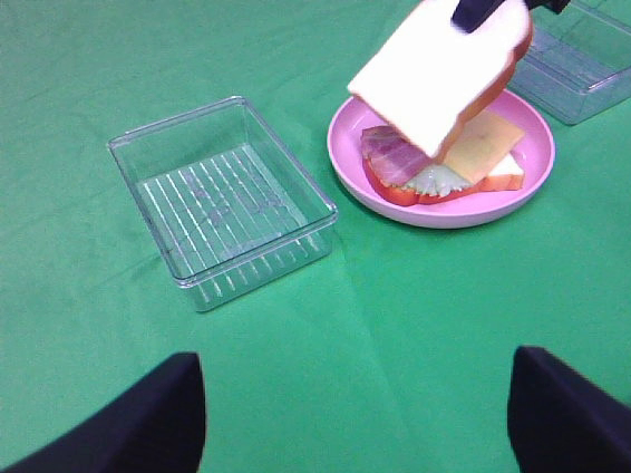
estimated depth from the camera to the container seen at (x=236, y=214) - 0.498 meters.
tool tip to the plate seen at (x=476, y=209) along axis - 0.366 meters.
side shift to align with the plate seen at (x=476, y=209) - 0.114 meters right.
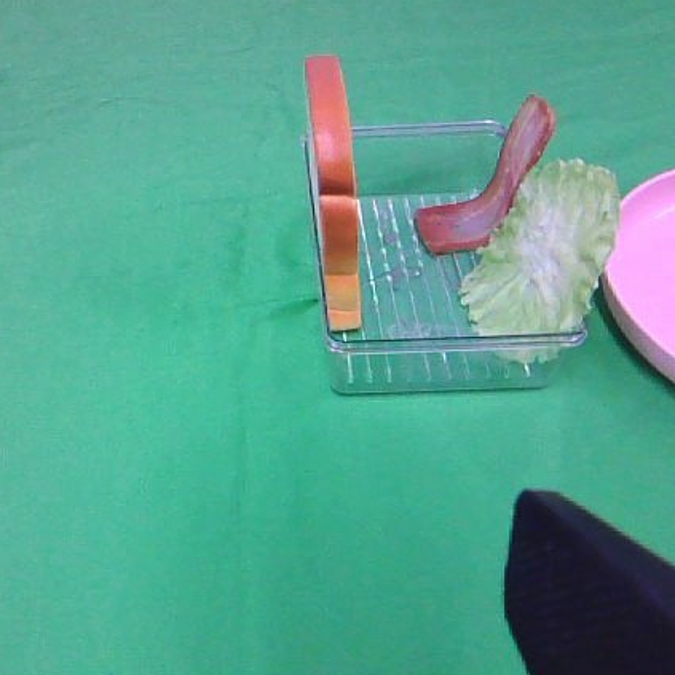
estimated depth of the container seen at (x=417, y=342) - 0.405 meters.
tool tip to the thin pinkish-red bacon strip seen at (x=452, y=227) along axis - 0.412 meters.
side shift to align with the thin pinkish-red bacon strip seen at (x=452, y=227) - 0.148 meters right.
